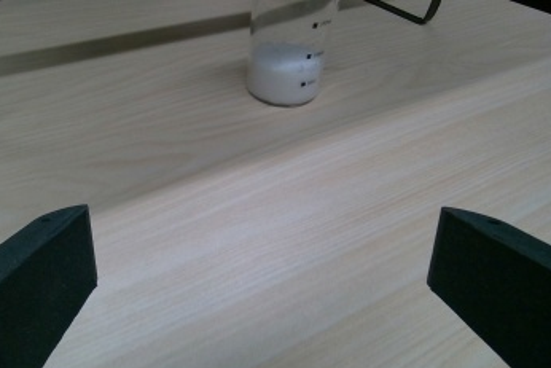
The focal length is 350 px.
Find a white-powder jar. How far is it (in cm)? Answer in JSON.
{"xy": [287, 59], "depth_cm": 30.2}
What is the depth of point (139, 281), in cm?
18.6
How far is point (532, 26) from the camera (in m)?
0.48
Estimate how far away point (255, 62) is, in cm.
31.4
